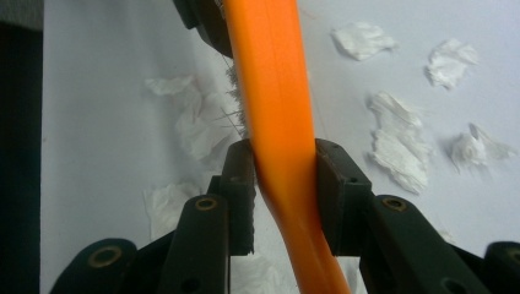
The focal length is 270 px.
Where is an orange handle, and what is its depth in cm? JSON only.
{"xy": [260, 20], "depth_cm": 7.9}
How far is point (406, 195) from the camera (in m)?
0.205
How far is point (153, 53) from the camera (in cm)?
21.1
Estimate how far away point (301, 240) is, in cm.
9.2
